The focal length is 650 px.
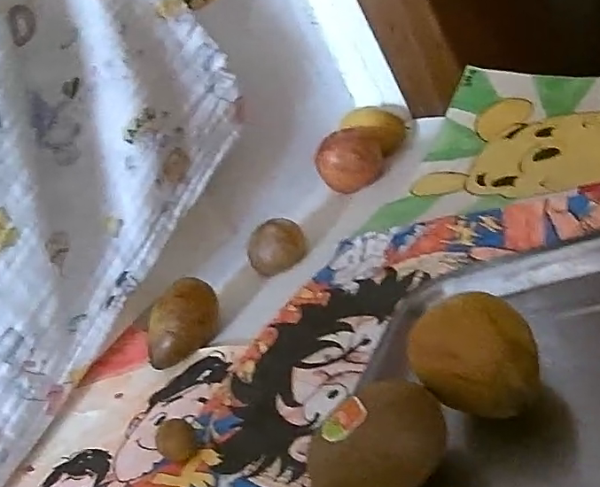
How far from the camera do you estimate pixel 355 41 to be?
689 mm

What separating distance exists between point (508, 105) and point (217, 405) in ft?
1.256

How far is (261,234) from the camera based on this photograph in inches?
21.83

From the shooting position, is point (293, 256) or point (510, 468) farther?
point (293, 256)

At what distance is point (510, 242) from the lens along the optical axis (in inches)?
15.56

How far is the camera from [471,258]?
1.345 feet

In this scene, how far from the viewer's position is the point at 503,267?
364mm

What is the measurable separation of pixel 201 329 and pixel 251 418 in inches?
4.99

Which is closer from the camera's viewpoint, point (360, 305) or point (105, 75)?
point (360, 305)

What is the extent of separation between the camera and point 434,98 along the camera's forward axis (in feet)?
2.195

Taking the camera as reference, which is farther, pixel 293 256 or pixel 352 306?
pixel 293 256

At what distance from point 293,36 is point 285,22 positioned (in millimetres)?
18

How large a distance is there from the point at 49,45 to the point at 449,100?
0.391 meters

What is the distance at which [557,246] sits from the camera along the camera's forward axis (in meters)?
0.346

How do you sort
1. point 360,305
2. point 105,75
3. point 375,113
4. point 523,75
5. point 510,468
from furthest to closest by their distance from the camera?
point 375,113
point 523,75
point 105,75
point 360,305
point 510,468

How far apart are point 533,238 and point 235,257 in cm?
31.2

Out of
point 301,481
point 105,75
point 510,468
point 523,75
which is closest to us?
point 510,468

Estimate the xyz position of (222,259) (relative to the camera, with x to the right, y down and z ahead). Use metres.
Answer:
(-0.073, 0.013, 0.618)

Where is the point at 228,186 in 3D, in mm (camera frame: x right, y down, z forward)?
(-69, -55, 628)

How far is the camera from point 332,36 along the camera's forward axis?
0.702m

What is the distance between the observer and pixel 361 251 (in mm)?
507

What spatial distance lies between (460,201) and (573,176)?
9.0 cm

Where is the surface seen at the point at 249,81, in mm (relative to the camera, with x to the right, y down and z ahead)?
(-55, -163, 651)
